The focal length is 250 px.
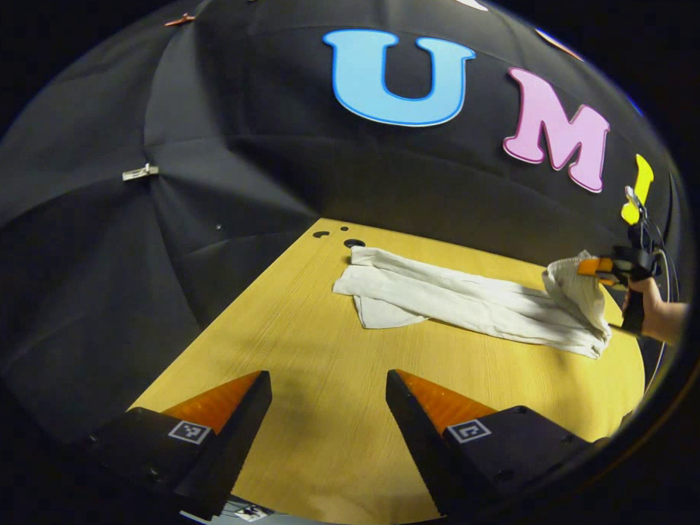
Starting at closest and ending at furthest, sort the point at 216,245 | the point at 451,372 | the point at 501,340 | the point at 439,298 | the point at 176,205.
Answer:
1. the point at 451,372
2. the point at 501,340
3. the point at 439,298
4. the point at 176,205
5. the point at 216,245

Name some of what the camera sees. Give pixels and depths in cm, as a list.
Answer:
- worktop [314,414]: 22.2 cm

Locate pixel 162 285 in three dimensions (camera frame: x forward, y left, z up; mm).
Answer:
(529, 523, -73)

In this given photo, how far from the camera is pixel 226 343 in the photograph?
11.58 inches

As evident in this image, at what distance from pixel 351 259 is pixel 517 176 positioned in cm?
47.3

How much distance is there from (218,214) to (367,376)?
0.622 m

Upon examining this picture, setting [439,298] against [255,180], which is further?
[255,180]

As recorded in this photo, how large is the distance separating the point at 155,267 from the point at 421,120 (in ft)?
2.551

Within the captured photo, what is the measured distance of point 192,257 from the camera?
0.604 meters

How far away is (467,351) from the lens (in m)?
0.327

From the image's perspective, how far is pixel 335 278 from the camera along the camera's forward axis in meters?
0.480

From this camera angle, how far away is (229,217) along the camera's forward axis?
645 mm

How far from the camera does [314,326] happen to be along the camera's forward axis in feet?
1.164

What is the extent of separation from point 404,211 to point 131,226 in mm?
728

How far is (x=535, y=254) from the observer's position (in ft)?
1.920

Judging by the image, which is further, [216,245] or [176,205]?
[216,245]

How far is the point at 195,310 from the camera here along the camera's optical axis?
652 mm

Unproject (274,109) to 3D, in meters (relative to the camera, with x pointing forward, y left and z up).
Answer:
(0.466, 0.174, 0.433)
